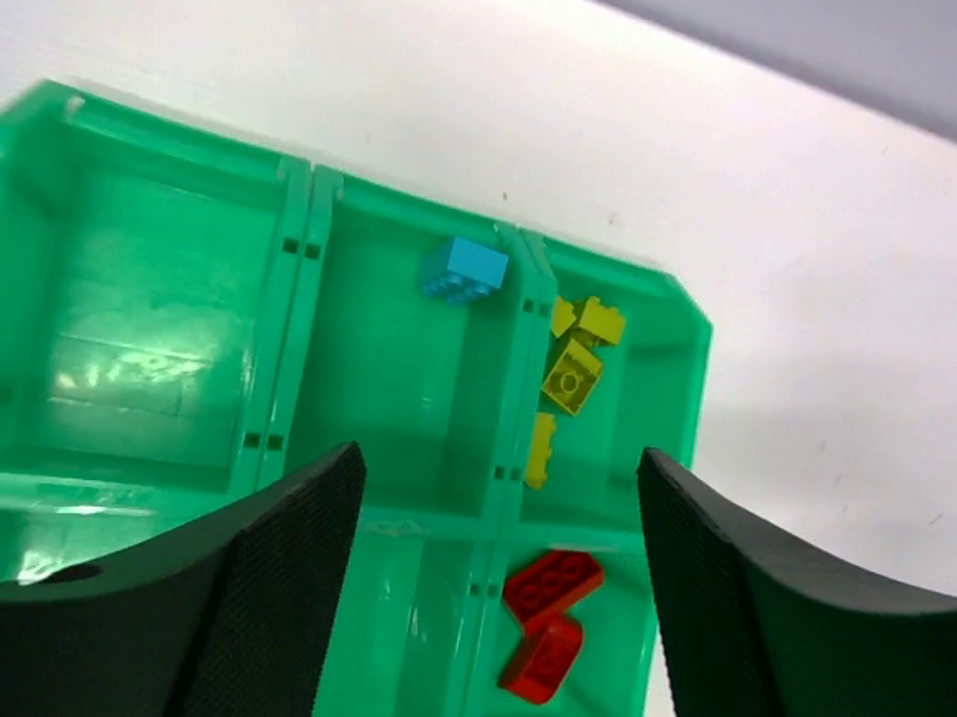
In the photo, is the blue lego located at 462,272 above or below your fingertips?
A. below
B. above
B
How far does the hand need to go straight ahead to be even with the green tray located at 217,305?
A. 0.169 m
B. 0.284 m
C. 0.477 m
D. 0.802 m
A
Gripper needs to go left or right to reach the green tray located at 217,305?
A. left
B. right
A
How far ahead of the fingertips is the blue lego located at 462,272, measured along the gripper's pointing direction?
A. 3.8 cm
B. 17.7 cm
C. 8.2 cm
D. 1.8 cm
B
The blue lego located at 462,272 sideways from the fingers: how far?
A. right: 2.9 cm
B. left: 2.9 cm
B
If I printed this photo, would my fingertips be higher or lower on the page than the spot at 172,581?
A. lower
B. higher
B
